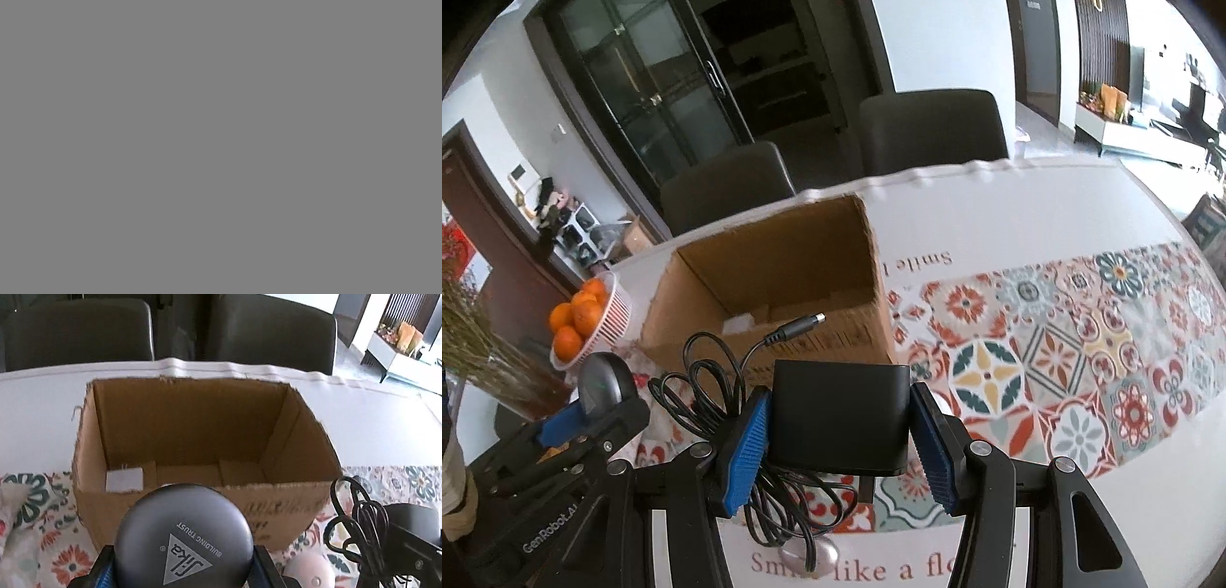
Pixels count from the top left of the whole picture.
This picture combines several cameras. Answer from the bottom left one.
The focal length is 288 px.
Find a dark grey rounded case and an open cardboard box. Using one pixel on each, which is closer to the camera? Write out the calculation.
Dark grey rounded case: at (182, 552), depth ≈ 10.1 cm
Open cardboard box: at (205, 442), depth ≈ 37.6 cm
Compare the depths: 10.1 < 37.6
Answer: dark grey rounded case
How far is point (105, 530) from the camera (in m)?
0.24
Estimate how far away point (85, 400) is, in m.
0.26
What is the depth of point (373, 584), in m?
0.12
